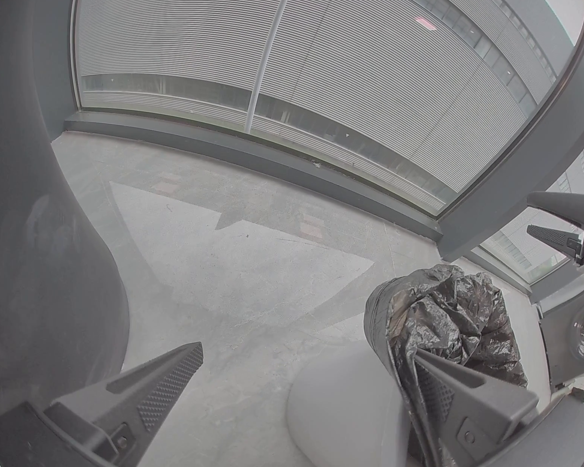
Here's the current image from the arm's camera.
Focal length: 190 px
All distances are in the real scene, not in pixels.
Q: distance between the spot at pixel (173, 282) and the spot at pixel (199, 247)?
roughly 7.9 cm

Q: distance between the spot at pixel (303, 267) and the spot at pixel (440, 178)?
roughly 54.7 cm

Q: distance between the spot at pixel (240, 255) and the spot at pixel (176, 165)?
roughly 29.7 cm

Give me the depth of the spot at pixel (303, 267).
roughly 37.3 cm

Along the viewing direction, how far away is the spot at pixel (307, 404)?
roughly 22.2 cm

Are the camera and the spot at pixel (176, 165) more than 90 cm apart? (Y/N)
N

